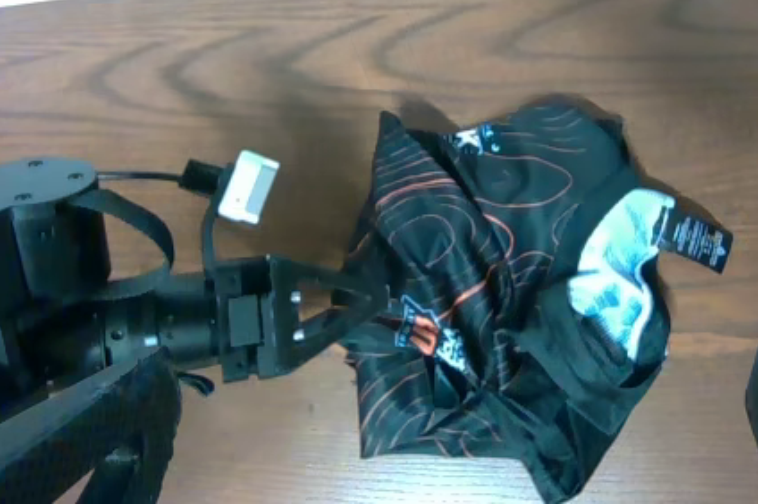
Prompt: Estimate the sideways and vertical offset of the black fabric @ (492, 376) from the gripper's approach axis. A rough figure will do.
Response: 2 centimetres right / 21 centimetres down

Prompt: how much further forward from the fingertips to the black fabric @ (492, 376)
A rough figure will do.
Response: 22 centimetres

